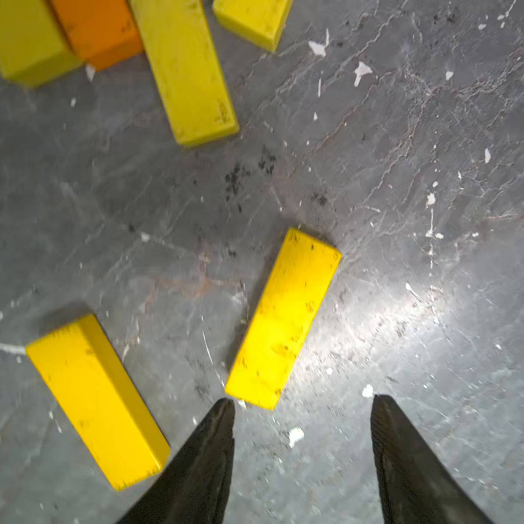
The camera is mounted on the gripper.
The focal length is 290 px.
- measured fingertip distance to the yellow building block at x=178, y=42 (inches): 6.0
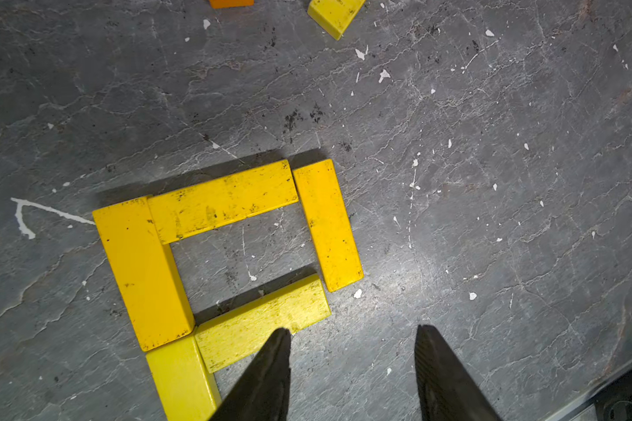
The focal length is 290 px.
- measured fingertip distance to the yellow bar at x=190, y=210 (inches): 5.7
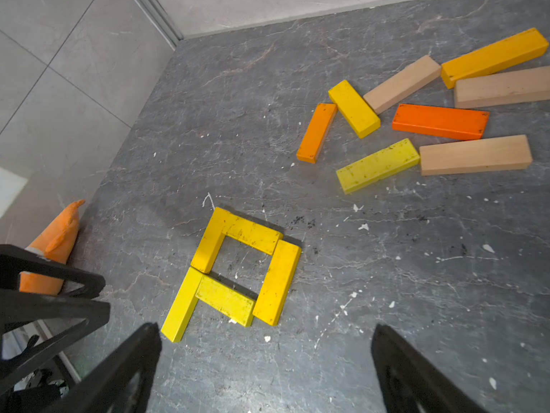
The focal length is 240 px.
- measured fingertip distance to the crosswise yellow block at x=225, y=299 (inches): 9.3
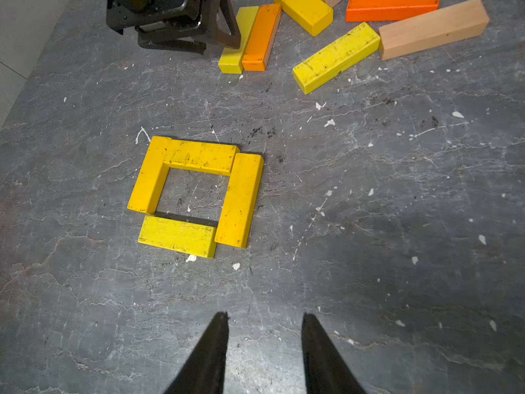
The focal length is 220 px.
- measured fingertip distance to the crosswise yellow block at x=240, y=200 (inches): 5.3
